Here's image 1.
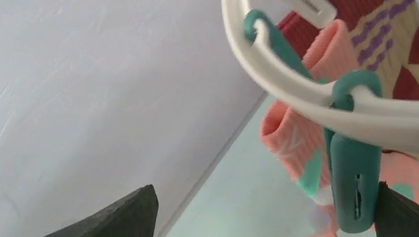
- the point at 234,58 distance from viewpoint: 0.734 m
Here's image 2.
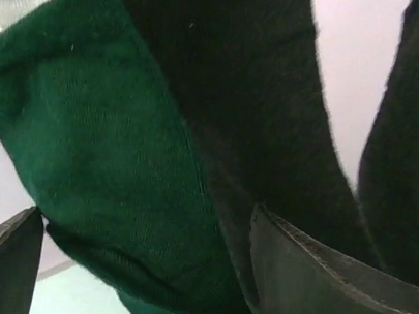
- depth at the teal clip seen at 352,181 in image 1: 0.119 m
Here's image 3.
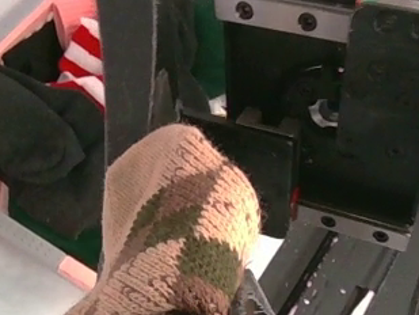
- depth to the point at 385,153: 0.182 m
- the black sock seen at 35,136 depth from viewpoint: 0.450 m
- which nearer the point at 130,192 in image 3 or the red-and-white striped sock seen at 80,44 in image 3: the point at 130,192 in image 3
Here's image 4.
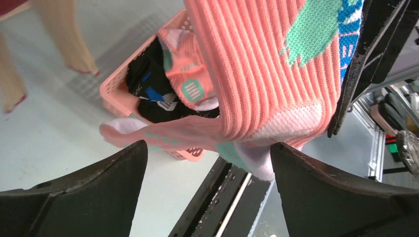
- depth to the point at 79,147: 0.372 m
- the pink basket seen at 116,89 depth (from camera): 0.419 m
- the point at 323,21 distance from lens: 0.093 m
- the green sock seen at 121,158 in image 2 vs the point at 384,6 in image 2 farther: the point at 384,6 in image 2
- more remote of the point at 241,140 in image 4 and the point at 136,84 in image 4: the point at 136,84 in image 4
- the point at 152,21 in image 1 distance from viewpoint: 0.631 m
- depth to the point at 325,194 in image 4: 0.078 m
